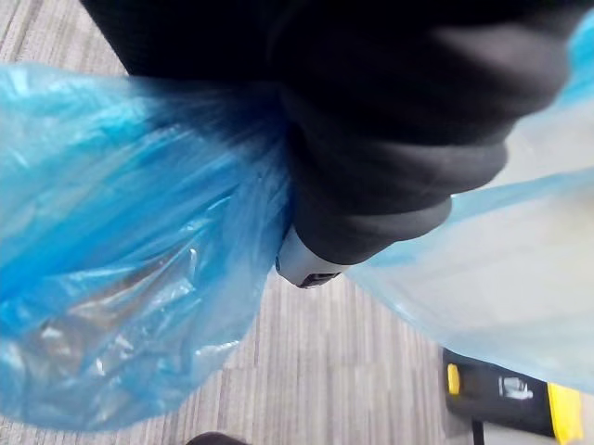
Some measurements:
<question>How far away does the point at 481,51 sit from the point where this was shot?
Options: 2 centimetres | 1 centimetre | 8 centimetres | 4 centimetres</question>
<answer>4 centimetres</answer>
<question>What's the depth of the point at 92,168 in this frame?
Options: 9 centimetres | 16 centimetres</question>
<answer>9 centimetres</answer>
<question>How far does the point at 445,183 lie from the point of view of this shot?
Options: 6 centimetres | 3 centimetres | 11 centimetres | 2 centimetres</question>
<answer>6 centimetres</answer>
<question>Compared with the point at 359,314, is the point at 108,222 closer to the camera?
Options: No | Yes</question>
<answer>Yes</answer>
<question>Guess how far the point at 339,412 is from the lens.
Options: 86 centimetres | 24 centimetres | 13 centimetres | 46 centimetres</question>
<answer>86 centimetres</answer>
<question>How far does the point at 40,251 lie from the point of view of this shot?
Options: 10 centimetres | 5 centimetres | 2 centimetres</question>
<answer>10 centimetres</answer>
<question>I'd like to know the distance between the point at 445,183 and the point at 339,412.
Options: 174 centimetres | 545 centimetres | 308 centimetres | 99 centimetres</question>
<answer>99 centimetres</answer>
